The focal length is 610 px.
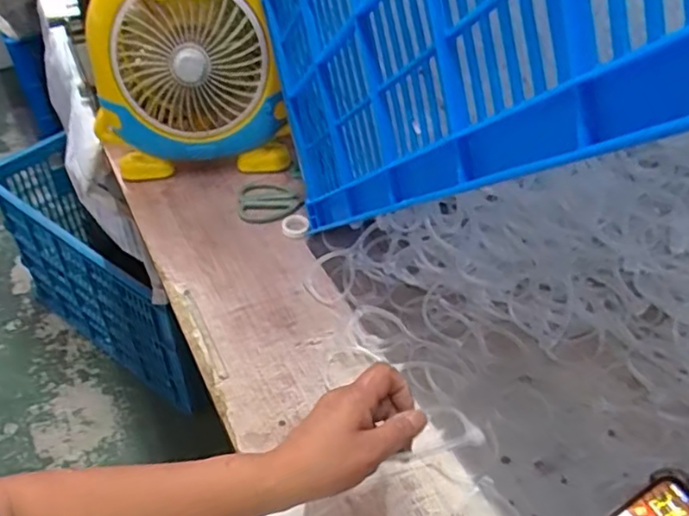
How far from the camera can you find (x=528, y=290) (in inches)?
22.64

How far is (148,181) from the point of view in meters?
0.846

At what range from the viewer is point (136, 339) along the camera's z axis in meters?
1.384

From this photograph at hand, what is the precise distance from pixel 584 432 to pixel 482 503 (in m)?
0.127

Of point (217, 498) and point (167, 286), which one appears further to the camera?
point (167, 286)

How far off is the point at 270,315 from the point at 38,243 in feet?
3.331

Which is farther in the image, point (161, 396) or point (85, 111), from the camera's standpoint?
point (161, 396)

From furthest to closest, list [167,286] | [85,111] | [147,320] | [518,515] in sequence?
[147,320] → [85,111] → [167,286] → [518,515]

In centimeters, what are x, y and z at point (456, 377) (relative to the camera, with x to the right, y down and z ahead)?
(10.8, 11.9, 59.2)

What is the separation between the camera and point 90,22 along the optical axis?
0.752 m

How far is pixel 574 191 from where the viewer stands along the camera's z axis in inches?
20.51

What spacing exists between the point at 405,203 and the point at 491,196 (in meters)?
0.109

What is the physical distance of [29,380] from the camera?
1.470 m

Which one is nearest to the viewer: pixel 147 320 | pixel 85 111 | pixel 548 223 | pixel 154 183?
pixel 548 223

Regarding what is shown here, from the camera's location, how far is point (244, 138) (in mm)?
859

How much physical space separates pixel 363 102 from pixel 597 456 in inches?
14.57

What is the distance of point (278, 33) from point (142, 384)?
1052mm

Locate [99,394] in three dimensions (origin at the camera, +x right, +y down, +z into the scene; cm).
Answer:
(-61.3, 34.2, 144.0)

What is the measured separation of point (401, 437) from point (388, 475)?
0.125 metres

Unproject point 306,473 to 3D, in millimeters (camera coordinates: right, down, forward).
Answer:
(-25, 141, 380)

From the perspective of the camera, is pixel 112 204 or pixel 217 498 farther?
pixel 112 204

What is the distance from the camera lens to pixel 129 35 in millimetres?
787

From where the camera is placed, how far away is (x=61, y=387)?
57.12 inches
